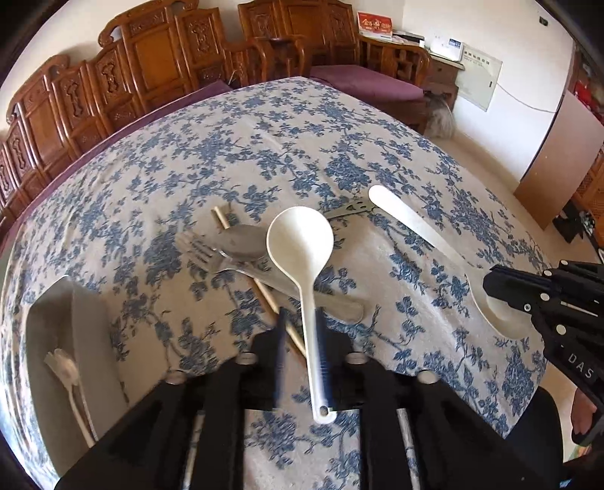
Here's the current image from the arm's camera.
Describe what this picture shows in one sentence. A black gripper is positioned over a table with a blue floral tablecloth, where white spoons, metal cutlery and chopsticks lie near a grey tray, with carved wooden seating behind.
If I'm looking through this camera, how far away is point (453,175)? Use a full sentence. The distance from the camera to point (453,175) comes out to 27.3 centimetres.
Quick one: the white ladle-shaped spoon at pixel (300,241) or point (488,214), which is farther out from the camera? Use a full sentence. Of point (488,214) and the white ladle-shaped spoon at pixel (300,241), the one sitting further away is point (488,214).
Work out how far the metal spoon at pixel (242,241) is from the camera's viewpoint. Use a full sentence. The metal spoon at pixel (242,241) lies at roughly 20.1 centimetres from the camera.
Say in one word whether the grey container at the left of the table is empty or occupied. Occupied
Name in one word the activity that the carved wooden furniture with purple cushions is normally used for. Sitting
